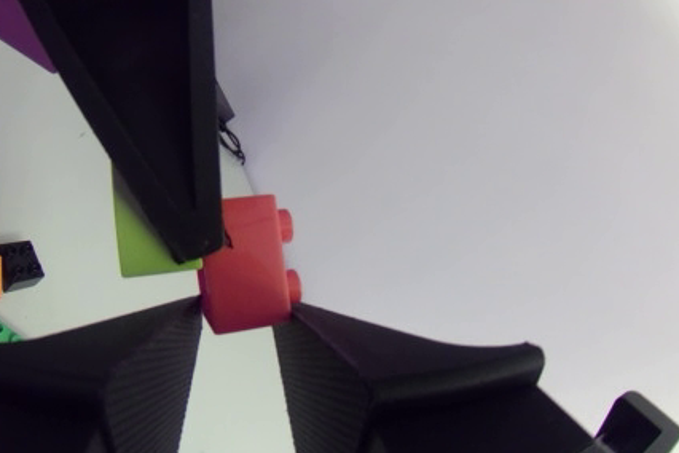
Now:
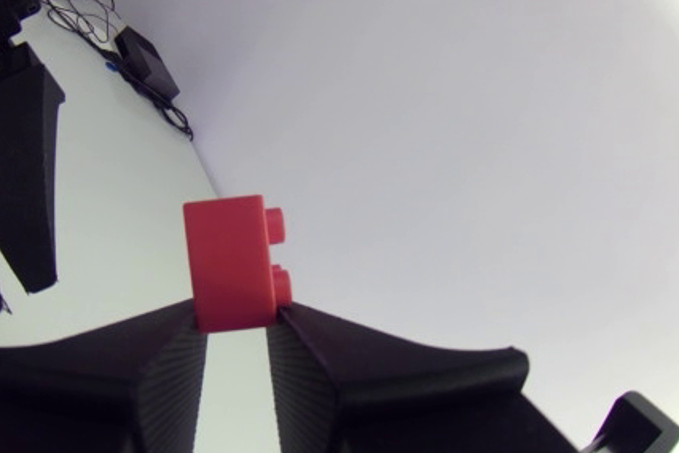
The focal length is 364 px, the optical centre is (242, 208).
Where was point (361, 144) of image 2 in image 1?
[409, 181]
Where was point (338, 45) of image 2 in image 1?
[392, 82]
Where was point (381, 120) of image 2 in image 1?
[430, 159]
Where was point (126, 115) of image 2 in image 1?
hidden
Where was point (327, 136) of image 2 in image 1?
[377, 171]
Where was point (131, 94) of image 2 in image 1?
hidden
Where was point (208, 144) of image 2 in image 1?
[259, 169]
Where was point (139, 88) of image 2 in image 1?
hidden
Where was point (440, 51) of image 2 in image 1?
[489, 95]
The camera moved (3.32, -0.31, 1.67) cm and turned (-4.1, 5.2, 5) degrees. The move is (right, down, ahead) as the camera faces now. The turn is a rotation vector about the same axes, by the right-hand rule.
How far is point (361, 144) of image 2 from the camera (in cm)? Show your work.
In image 1: (409, 181)
Lens distortion: too large to triangulate
Depth ~ 66.9 cm
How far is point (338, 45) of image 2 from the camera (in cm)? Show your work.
In image 1: (392, 82)
Lens distortion: too large to triangulate
Depth ~ 74.3 cm
